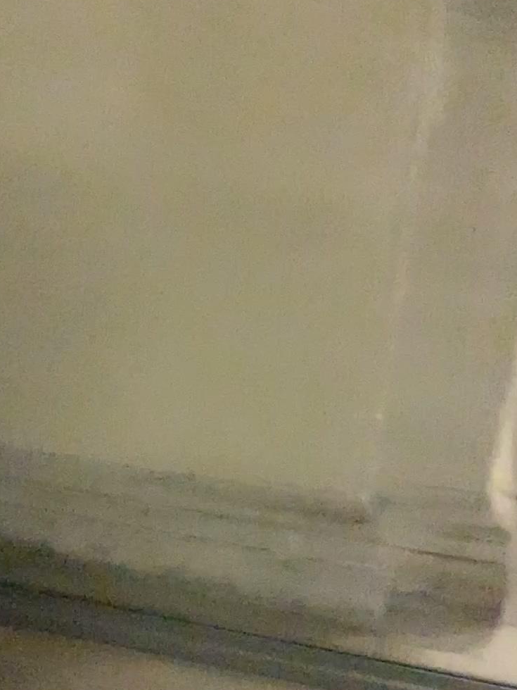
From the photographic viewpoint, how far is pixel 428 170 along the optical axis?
6.57 feet

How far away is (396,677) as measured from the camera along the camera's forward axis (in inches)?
82.0

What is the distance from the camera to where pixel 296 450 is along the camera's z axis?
219cm

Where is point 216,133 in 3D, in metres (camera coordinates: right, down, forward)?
(-0.07, -0.37, 1.96)

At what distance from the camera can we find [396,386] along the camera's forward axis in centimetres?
218

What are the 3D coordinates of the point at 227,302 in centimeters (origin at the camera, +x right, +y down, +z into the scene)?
(-6, -8, 209)

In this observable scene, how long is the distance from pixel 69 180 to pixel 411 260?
0.64 metres

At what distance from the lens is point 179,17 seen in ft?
6.20

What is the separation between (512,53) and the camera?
1896mm

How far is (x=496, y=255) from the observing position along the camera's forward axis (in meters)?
2.05

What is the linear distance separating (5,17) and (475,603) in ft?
4.74

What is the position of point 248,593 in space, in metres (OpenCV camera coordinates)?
(-0.02, 0.51, 2.27)

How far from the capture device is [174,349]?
2.15 metres

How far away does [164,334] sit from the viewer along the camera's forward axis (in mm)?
2143
